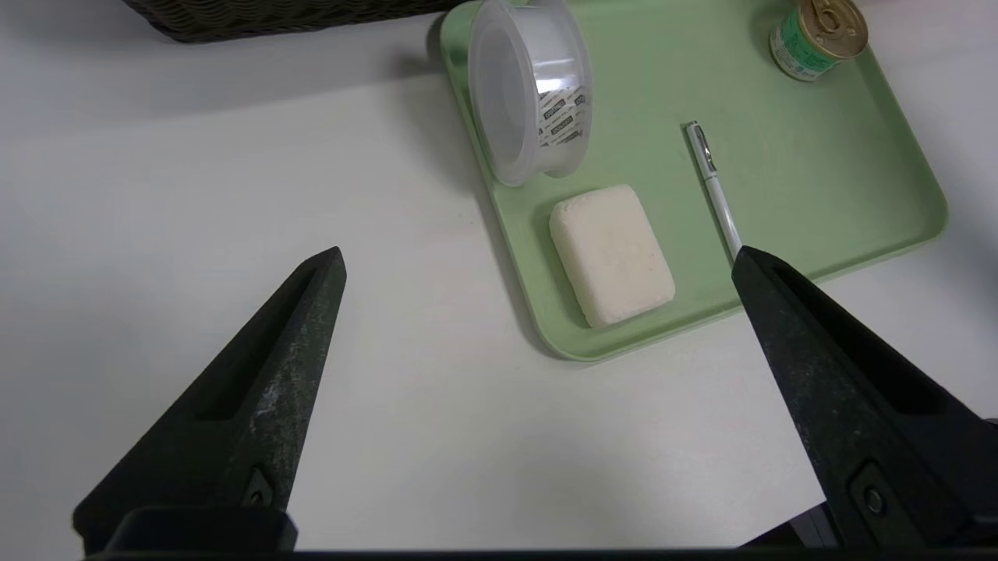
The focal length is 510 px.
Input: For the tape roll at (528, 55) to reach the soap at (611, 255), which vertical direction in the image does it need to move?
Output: down
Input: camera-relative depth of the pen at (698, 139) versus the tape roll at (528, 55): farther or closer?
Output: farther
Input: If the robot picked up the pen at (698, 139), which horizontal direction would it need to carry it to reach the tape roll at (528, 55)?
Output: left
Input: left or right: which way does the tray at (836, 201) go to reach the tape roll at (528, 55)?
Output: left
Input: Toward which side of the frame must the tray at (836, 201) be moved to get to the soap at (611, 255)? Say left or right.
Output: left
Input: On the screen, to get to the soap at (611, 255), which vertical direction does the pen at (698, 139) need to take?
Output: down
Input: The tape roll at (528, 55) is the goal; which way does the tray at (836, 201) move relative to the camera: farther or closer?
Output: closer
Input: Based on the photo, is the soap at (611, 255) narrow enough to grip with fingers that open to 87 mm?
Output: yes
